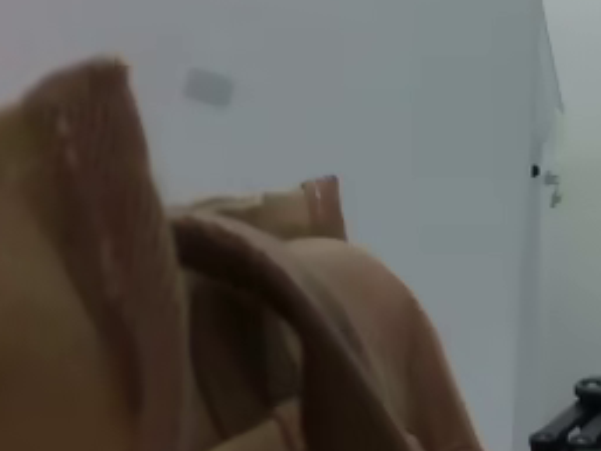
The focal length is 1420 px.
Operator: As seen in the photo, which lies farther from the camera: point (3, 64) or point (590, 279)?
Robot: The more distant is point (590, 279).
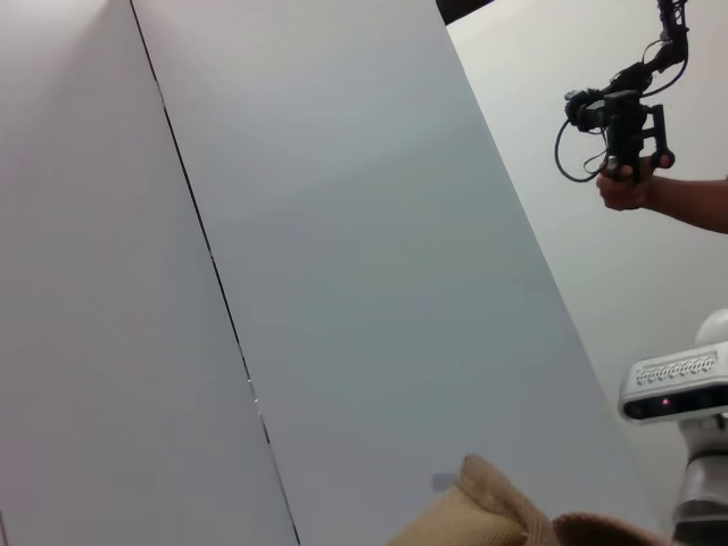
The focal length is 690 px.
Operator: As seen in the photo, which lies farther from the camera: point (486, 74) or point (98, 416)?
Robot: The more distant is point (486, 74).
